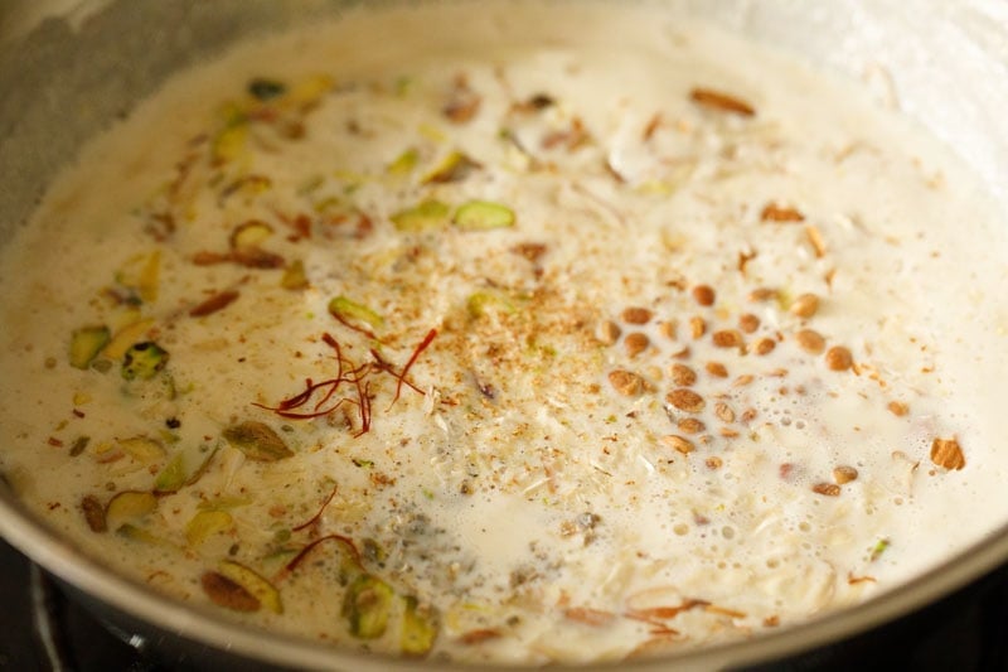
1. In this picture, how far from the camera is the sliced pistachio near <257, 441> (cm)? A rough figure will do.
about 33 centimetres
